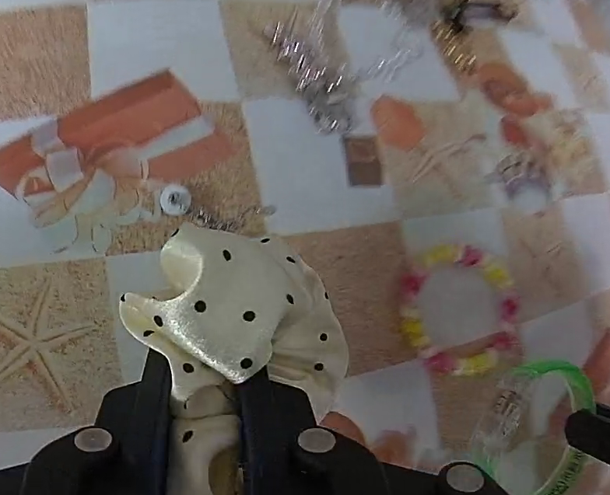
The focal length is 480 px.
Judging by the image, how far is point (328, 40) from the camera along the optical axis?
23.7cm

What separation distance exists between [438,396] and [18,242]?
19.6cm

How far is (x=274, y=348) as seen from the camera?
109 mm

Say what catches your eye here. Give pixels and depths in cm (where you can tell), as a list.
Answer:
- checked tablecloth [15, 58]: 17.6 cm
- silver chain [310, 75]

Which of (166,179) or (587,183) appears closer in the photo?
(166,179)

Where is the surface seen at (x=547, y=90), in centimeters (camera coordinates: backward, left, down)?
(-30.3, -18.0, -10.7)

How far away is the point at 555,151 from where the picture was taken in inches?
11.34

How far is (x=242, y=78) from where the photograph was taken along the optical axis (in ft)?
0.700

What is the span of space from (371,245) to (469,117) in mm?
108

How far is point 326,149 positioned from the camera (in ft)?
0.722

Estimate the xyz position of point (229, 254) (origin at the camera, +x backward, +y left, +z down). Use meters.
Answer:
(-0.105, 0.016, 0.002)

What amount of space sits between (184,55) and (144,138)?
48 millimetres

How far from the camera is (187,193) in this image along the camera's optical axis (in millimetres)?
186

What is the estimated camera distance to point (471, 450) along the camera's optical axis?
214mm

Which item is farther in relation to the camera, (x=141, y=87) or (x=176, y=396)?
(x=141, y=87)

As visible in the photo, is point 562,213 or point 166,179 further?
point 562,213

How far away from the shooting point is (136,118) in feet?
0.625

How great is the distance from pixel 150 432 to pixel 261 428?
0.068 feet
